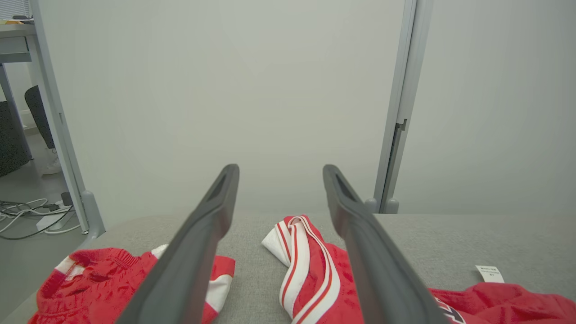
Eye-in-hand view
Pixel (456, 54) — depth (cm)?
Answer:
The camera is 57 cm from pixel (456, 54).
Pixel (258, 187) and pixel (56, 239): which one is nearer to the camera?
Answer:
Looks like pixel (258, 187).
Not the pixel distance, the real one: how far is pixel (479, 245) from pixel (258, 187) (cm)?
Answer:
roughly 54 cm
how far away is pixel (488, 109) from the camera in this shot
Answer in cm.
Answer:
The camera is 61 cm from pixel (488, 109).
